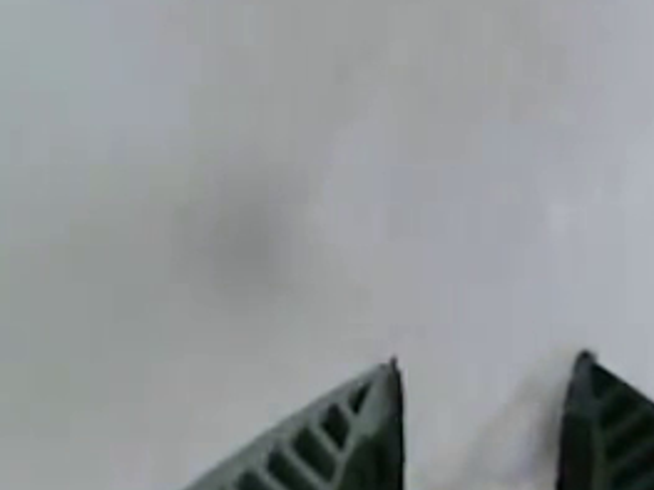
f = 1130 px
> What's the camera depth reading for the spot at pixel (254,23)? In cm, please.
16.4 cm.
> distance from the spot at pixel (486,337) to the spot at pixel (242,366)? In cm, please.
3.5 cm.
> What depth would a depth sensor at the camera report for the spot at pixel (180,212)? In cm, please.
16.7 cm.
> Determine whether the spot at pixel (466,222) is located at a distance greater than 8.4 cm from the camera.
Yes.
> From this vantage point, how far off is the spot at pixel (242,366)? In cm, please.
16.6 cm.
